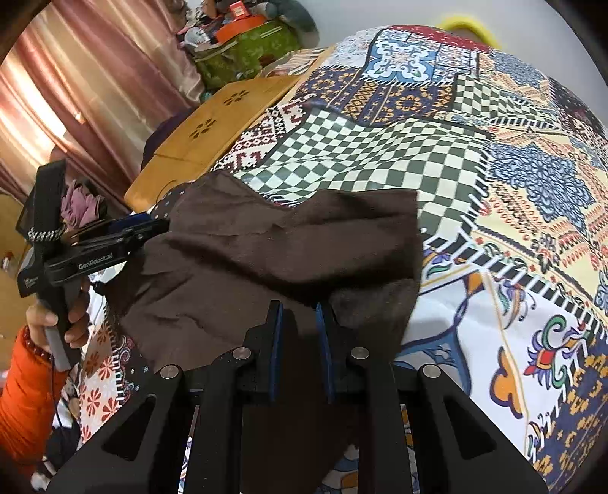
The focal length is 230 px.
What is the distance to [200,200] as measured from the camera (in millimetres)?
218

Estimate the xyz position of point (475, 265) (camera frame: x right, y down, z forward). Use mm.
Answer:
(98, 7, 103)

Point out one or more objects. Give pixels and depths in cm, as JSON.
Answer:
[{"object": "brown garment", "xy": [266, 258], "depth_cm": 13.5}]

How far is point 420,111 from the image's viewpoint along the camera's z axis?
255 millimetres

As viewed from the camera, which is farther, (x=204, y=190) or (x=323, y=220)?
(x=204, y=190)

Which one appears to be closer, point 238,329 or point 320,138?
point 238,329

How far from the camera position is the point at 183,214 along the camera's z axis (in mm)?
211

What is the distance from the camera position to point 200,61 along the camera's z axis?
106.0cm

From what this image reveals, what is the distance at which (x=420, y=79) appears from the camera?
27.3 centimetres

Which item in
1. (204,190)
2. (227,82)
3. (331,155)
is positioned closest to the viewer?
(204,190)

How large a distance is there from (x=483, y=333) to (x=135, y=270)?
272 mm

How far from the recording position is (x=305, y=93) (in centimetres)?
33.6

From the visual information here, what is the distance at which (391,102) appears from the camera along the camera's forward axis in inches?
11.68

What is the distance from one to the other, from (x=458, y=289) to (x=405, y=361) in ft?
0.156

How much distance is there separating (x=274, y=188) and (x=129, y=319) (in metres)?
0.206

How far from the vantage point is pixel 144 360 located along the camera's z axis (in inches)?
7.06

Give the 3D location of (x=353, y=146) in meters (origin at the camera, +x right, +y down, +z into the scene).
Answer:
(0.073, -0.139, 0.280)

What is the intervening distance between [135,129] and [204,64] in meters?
0.607
